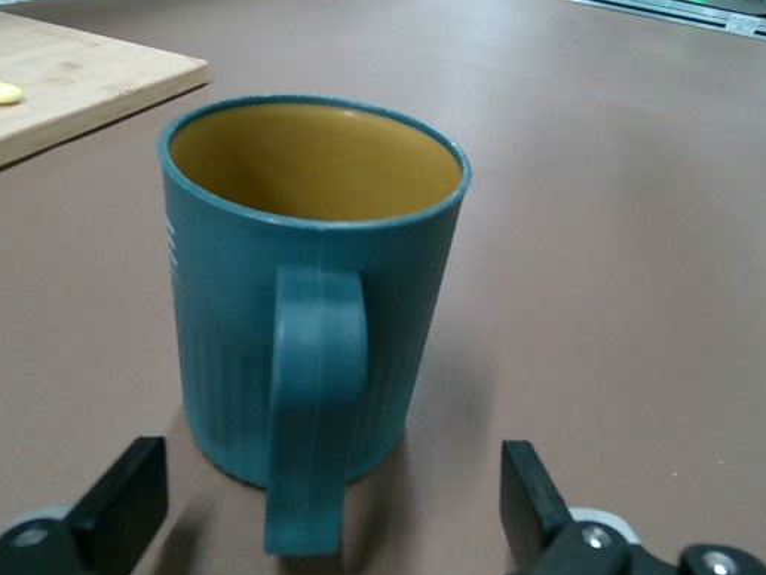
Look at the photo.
Estimate the distance from the camera to the cutting board at <82, 80>.
1: 209 millimetres 2: 392 millimetres
2: 392 millimetres
Quick check: how far is the teal-blue cup at <313, 207> from the cutting board at <82, 80>?
1: 285 millimetres 2: 153 millimetres
1: 285 millimetres
How wide does the hand have to open to take the handle at <319, 351>, in mm?
17 millimetres
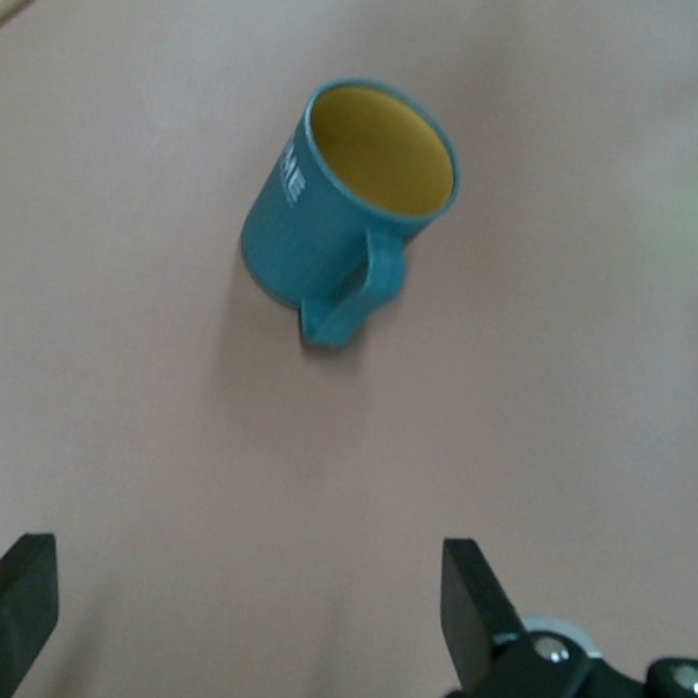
Estimate the distance from the camera to the handle at <331, 321>.
1: 693 millimetres 2: 318 millimetres 3: 1510 millimetres
2: 318 millimetres
Quick check: how far is the teal-blue cup at <365, 176> from the handle at <331, 321>?
1: 131 millimetres 2: 83 millimetres
2: 83 millimetres
How wide does the hand have to open to take the teal-blue cup at <365, 176>?
1: 144 millimetres 2: 37 millimetres 3: 73 millimetres
3: 73 millimetres
